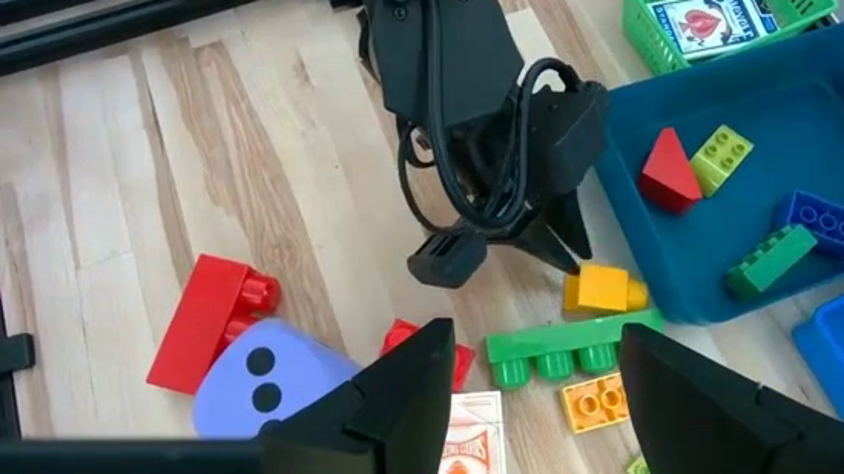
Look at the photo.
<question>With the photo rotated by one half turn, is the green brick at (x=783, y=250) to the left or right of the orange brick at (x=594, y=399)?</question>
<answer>Left.</answer>
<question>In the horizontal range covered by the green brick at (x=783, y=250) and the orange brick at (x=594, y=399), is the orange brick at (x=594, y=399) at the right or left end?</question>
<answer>Left.</answer>
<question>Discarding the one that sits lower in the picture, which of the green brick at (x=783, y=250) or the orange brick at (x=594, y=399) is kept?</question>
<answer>The green brick.</answer>
